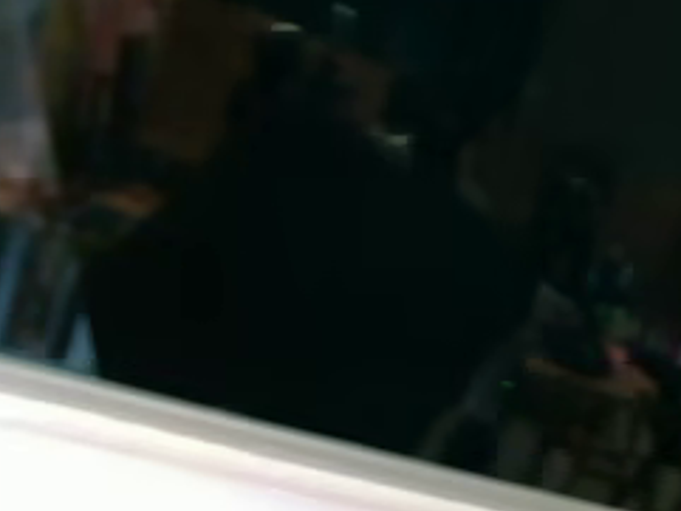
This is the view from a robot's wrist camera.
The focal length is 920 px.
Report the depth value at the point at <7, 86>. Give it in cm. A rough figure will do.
Roughly 68 centimetres.
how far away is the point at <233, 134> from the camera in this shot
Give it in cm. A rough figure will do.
I'd estimate 69 centimetres.
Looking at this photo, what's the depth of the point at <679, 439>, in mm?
The camera is 746 millimetres from the point at <679, 439>.
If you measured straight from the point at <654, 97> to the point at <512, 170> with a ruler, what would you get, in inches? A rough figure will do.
I get 5 inches.
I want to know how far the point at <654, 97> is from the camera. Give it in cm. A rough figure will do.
About 70 centimetres.
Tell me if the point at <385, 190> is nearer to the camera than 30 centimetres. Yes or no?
no
